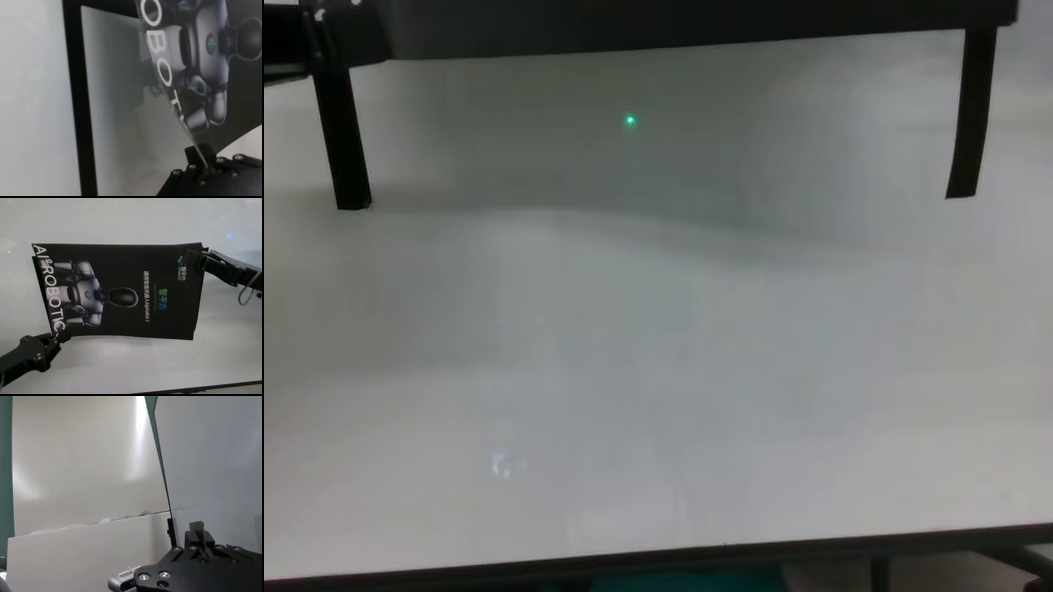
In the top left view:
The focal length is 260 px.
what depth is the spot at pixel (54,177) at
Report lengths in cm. Depth: 16.0 centimeters.
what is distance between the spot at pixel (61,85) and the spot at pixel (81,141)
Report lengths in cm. Looks like 4.0 centimeters.
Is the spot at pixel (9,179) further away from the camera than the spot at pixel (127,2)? No
